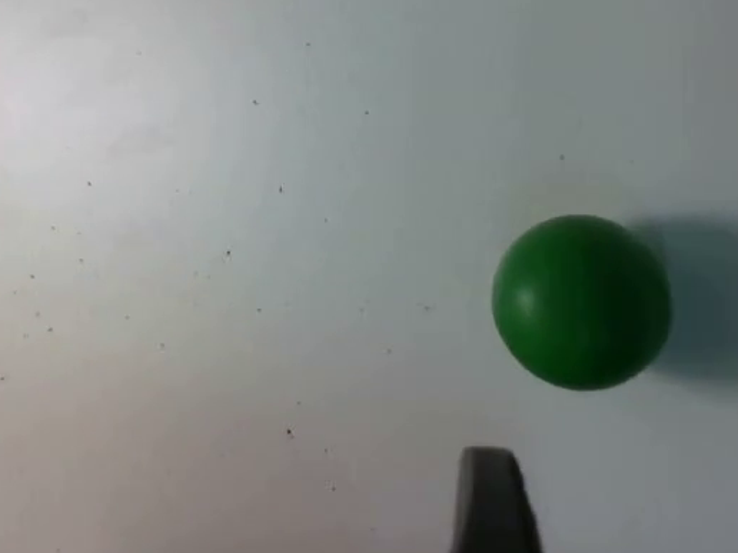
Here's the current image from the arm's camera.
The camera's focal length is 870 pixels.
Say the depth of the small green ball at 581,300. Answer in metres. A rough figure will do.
0.20 m
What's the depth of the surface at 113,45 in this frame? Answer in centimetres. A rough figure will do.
31 cm
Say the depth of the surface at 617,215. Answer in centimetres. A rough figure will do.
24 cm
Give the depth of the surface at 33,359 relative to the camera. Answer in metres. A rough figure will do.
0.34 m
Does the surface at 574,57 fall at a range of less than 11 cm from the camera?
nope
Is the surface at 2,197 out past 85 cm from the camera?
nope
